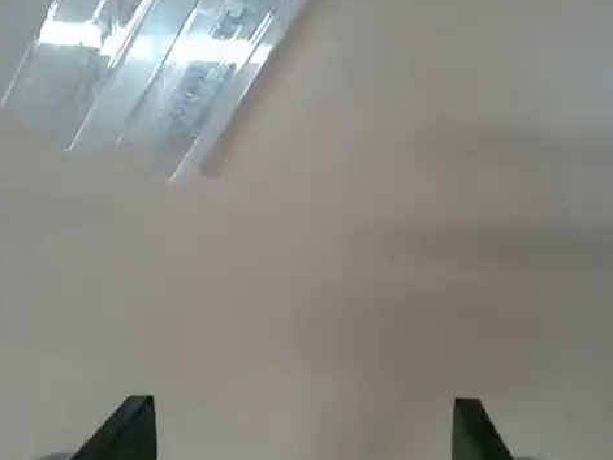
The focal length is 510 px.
### Give me the depth of the point at [168, 448].
26 inches

### Tell me: the point at [569, 175] or the point at [190, 279], which is nearer the camera?
the point at [569, 175]

### The point at [33, 385] vs the point at [233, 179]: is the first one farther from the camera? Answer yes or no.
yes

### How far from the camera would you say the point at [199, 300] is?
24 inches

### Q: distance between the point at [168, 448] and the point at [233, 179]?
15 inches

### Depth reading at the point at [326, 291]?
23 inches

### Checking: how far is the point at [190, 279] from the point at [326, 291]?
6 inches

